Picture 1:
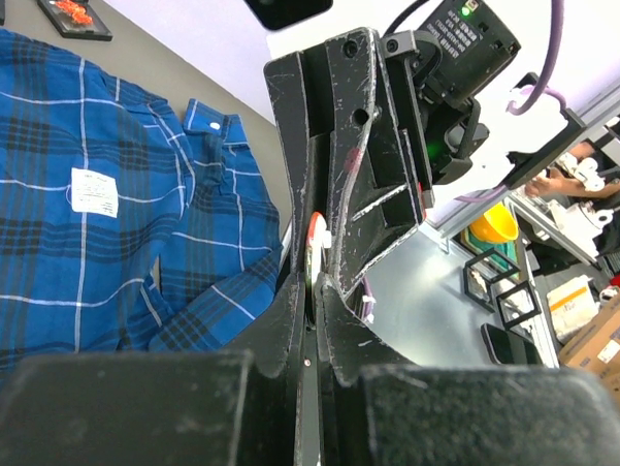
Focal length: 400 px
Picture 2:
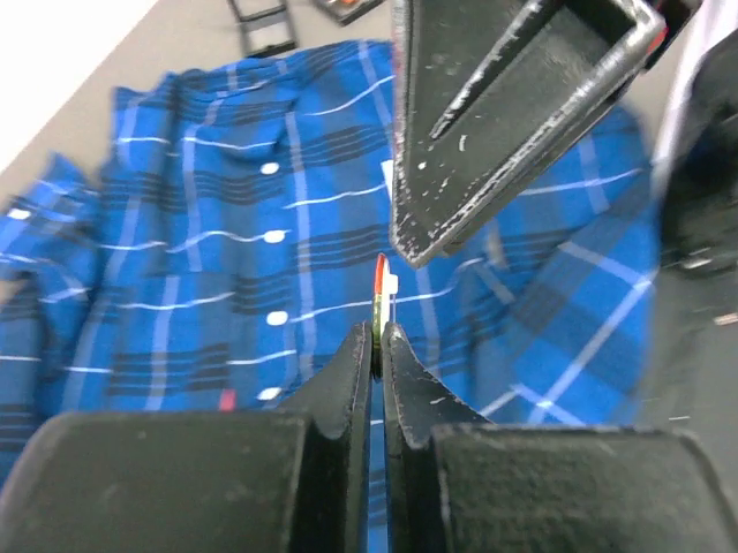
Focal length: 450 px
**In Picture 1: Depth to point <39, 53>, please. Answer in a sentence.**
It's 450 mm away.

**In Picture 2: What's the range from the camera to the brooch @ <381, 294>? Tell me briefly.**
Depth: 143 mm.

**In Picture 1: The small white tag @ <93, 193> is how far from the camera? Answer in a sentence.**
I'd say 401 mm.

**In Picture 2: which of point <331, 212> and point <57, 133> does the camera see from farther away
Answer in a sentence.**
Point <57, 133> is further away.

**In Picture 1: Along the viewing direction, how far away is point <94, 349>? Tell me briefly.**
312 mm from the camera.

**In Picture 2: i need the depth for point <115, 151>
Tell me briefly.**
Approximately 498 mm.

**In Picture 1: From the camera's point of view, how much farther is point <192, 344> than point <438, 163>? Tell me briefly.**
Approximately 53 mm.

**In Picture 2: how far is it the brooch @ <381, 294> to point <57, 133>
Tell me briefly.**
Straight line: 618 mm.

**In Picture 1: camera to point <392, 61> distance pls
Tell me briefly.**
Around 200 mm.

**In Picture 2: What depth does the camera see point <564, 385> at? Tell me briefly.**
Estimated at 325 mm.

